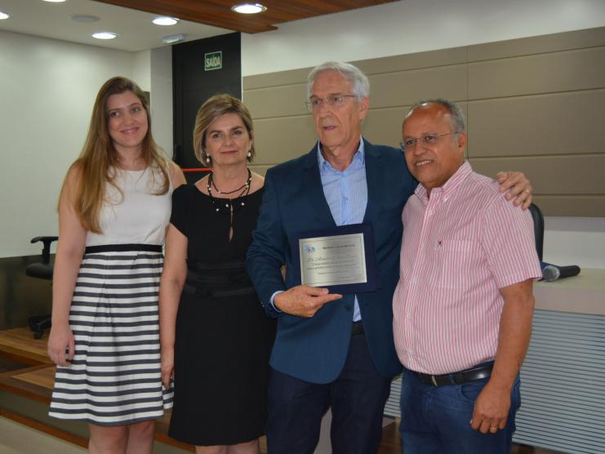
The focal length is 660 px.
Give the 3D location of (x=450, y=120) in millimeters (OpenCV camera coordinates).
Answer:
(372, -268, 1667)

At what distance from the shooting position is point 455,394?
5.32 ft

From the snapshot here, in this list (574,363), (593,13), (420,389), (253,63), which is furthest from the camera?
(253,63)

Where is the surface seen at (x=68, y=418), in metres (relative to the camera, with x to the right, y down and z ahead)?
(-0.79, 0.65, 2.24)

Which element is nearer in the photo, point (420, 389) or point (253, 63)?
point (420, 389)

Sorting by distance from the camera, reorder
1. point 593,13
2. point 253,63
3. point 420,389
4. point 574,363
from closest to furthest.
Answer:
point 420,389 < point 574,363 < point 593,13 < point 253,63

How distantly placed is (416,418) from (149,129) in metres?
1.34

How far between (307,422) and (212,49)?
218 inches

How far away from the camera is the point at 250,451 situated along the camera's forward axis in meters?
2.23

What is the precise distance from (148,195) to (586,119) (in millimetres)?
3202

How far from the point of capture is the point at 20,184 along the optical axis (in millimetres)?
6062

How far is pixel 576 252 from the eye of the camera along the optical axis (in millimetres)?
4525

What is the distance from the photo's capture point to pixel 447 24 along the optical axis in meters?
4.91

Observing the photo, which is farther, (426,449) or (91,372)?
(91,372)

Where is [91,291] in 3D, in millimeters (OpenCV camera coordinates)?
(-709, 218, 2217)

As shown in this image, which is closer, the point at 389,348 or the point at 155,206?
the point at 389,348

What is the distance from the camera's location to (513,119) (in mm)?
4618

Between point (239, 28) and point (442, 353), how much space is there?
484cm

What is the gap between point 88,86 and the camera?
21.9 feet

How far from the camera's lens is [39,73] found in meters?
6.24

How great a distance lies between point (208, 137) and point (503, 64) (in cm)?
315

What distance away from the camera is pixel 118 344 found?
2.23 m

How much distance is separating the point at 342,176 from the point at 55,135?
17.0 feet
